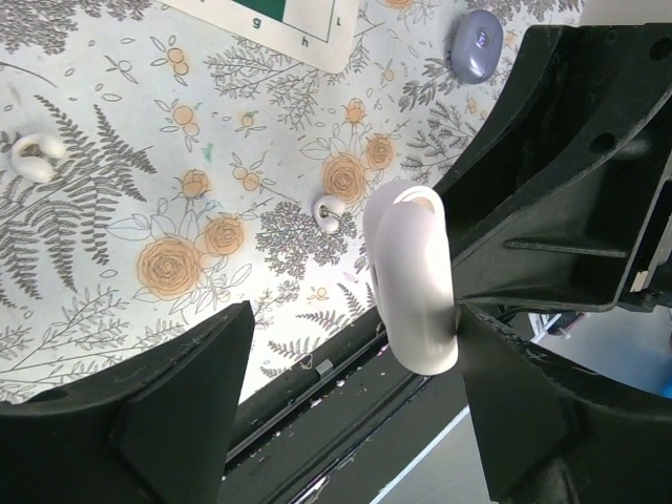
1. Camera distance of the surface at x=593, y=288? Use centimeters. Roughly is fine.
17 centimeters
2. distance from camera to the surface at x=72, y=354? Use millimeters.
277 millimeters
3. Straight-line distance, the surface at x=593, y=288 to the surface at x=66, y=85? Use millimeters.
291 millimeters
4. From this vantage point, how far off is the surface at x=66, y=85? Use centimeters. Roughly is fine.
26 centimeters
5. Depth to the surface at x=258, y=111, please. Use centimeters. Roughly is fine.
32 centimeters
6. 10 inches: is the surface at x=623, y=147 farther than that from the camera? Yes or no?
no
